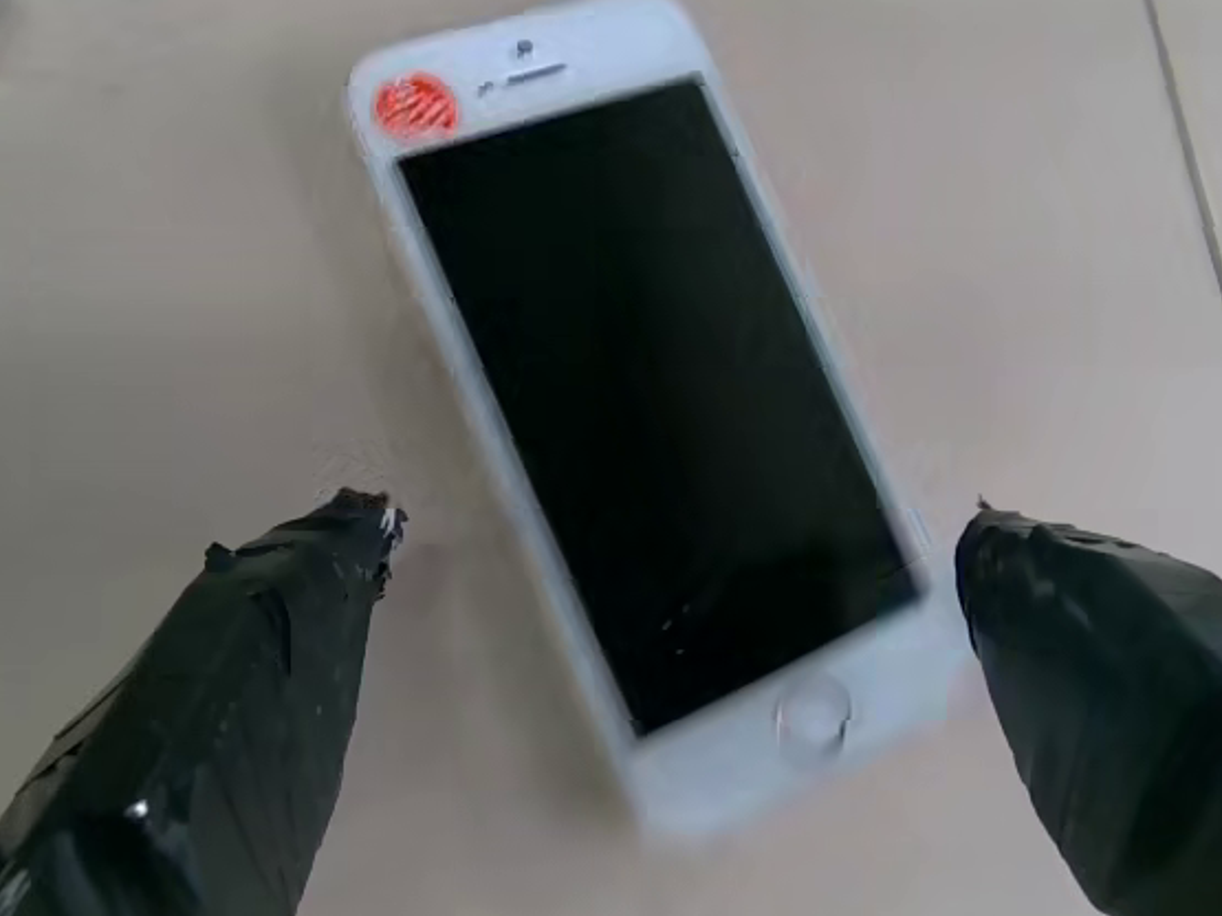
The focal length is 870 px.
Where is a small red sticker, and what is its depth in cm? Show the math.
Pixel: (415, 104)
Opposite edges: (374, 111), (454, 98)
Apparent span = √((454 - 374)² + (111 - 98)²) = 81 px
True span ≈ 1.1 cm
Distance from the camera = focal length · true span / apparent span = 870 · 1.1 / 81 = 11.8 cm
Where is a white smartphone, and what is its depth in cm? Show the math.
Pixel: (743, 637)
Opposite edges: (506, 17), (823, 773)
Apparent span = √((823 - 506)² + (773 - 17)²) = 820 px
True span ≈ 11.3 cm
Distance from the camera = focal length · true span / apparent span = 870 · 11.3 / 820 = 12.0 cm
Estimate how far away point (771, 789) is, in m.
0.11
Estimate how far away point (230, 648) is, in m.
0.07
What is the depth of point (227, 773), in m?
0.06
